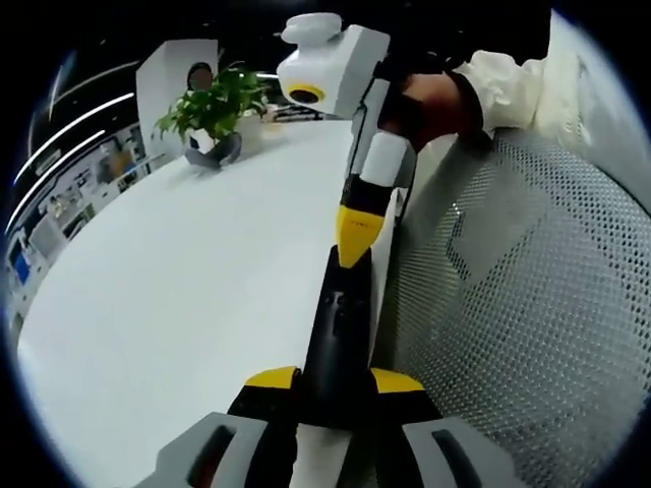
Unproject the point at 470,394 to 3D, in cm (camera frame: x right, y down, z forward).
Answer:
(7.7, 7.7, 8.8)

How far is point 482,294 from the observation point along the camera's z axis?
0.379 ft

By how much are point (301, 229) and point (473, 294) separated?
0.616 feet

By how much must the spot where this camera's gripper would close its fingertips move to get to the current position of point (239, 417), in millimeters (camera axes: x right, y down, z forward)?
(-32, 6, -68)

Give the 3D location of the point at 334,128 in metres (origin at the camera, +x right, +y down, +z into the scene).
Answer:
(-0.012, -0.632, 0.888)

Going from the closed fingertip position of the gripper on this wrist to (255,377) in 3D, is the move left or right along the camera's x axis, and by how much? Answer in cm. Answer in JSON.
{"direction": "left", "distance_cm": 3.6}

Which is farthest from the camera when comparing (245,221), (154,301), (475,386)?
(245,221)

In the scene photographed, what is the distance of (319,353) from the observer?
0.363ft

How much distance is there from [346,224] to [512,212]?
118mm

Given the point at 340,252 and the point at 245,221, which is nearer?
the point at 340,252

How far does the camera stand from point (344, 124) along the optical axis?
3.357ft

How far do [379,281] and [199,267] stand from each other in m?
0.18

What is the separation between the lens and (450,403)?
3.79 inches

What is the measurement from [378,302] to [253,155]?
0.59 meters

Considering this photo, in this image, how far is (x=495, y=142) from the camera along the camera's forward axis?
5.03 inches

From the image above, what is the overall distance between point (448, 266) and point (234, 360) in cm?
17.6

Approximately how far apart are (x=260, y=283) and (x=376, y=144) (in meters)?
0.14

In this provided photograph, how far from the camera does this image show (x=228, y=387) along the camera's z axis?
0.366ft

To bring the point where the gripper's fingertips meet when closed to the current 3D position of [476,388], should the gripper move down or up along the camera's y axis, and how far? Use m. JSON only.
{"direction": "down", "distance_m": 0.022}

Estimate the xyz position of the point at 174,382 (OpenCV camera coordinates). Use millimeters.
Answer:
(-121, 91, 106)

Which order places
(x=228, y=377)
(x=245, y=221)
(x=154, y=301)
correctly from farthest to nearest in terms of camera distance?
(x=245, y=221)
(x=154, y=301)
(x=228, y=377)

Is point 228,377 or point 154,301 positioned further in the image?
point 154,301

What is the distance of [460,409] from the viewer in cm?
8.8

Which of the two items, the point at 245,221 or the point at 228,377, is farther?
the point at 245,221

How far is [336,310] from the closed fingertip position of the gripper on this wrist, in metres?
0.02

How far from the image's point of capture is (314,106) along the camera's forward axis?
141mm

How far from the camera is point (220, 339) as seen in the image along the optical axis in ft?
0.46
